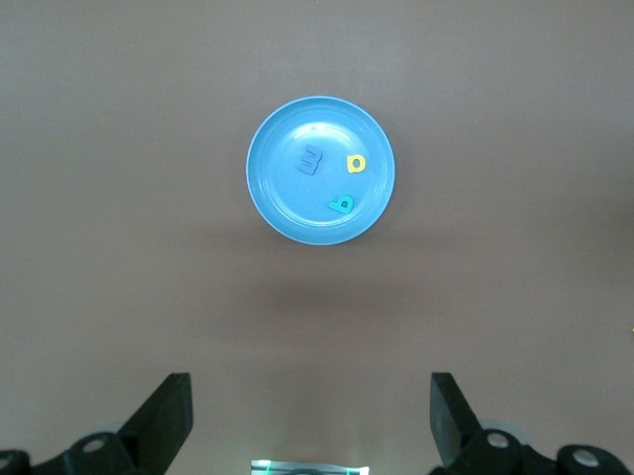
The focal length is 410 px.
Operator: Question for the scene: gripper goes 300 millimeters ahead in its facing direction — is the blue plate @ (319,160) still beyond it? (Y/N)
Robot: Y
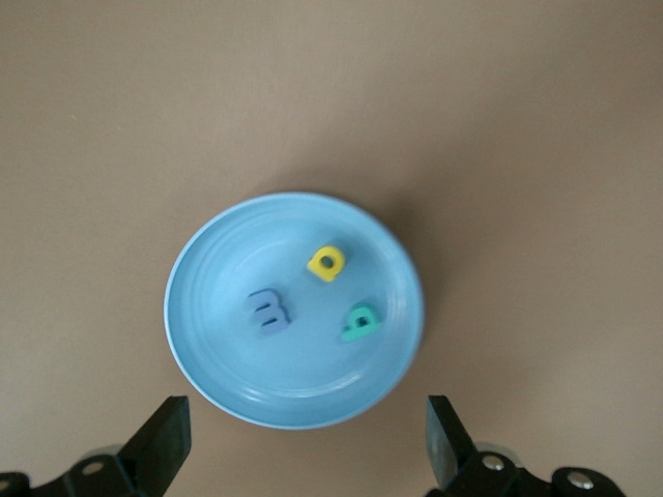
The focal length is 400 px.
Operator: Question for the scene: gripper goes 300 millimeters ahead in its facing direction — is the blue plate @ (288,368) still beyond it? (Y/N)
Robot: N
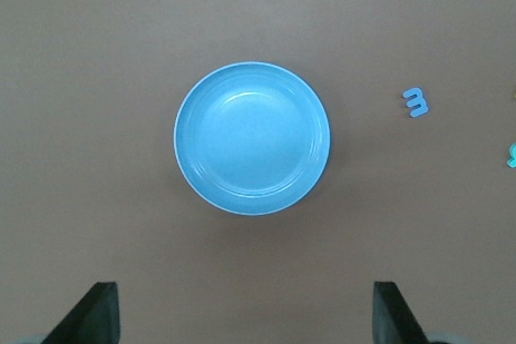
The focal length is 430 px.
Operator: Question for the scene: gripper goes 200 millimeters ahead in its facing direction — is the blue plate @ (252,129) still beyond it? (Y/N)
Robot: Y
